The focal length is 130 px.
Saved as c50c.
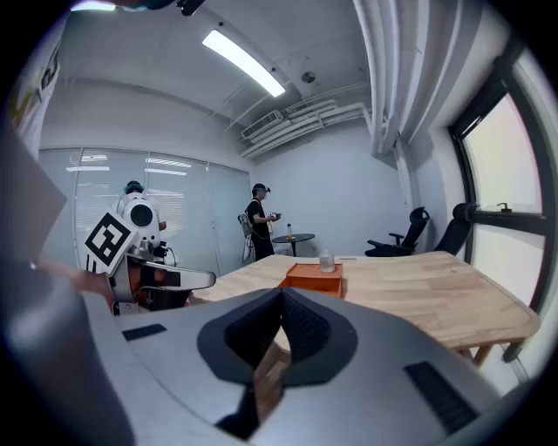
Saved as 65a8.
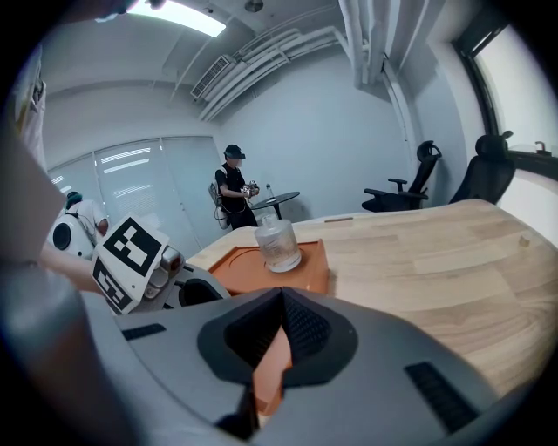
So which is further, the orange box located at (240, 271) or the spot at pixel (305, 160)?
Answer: The spot at pixel (305, 160)
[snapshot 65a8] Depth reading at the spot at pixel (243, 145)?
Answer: 232 centimeters
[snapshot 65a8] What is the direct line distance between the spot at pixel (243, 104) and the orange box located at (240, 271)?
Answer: 299 centimeters
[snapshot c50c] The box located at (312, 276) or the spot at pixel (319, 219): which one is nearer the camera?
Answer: The box located at (312, 276)
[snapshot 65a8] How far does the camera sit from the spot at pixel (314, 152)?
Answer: 186 centimeters
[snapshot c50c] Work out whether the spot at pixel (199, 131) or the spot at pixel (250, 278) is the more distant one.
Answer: The spot at pixel (199, 131)
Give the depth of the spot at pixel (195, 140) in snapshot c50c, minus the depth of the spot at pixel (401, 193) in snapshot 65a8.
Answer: 119 centimeters
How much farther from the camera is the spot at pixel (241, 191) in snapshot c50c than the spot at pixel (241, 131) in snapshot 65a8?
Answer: 68 centimeters
